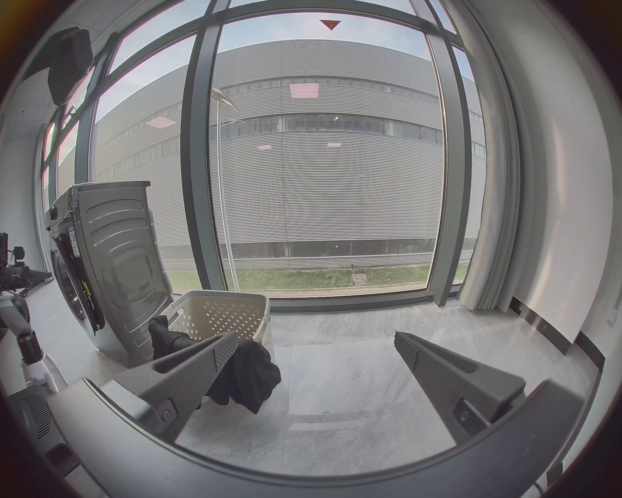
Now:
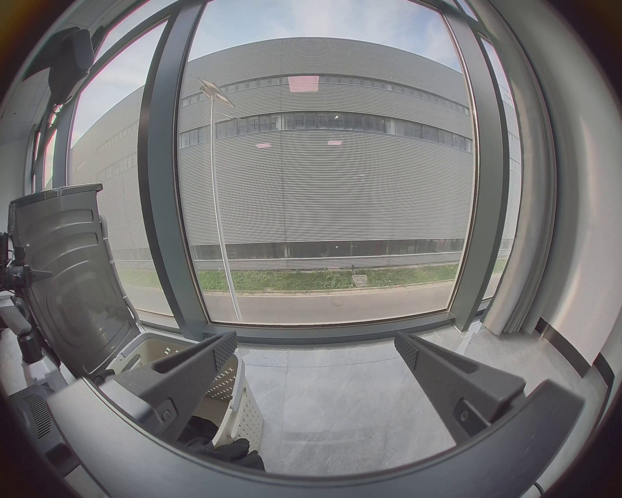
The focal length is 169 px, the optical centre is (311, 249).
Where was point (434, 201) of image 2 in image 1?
[408, 198]
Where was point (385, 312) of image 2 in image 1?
[372, 288]
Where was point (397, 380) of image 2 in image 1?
[381, 337]
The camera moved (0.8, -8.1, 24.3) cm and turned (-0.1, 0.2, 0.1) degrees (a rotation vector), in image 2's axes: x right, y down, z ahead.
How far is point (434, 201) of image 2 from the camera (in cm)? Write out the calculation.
Match in image 1: (408, 198)
Lens distortion: too large to triangulate
Depth by eye ≈ 64.2 cm
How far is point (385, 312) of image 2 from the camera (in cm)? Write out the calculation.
Match in image 1: (372, 288)
Lens distortion: too large to triangulate
Depth by eye ≈ 82.1 cm
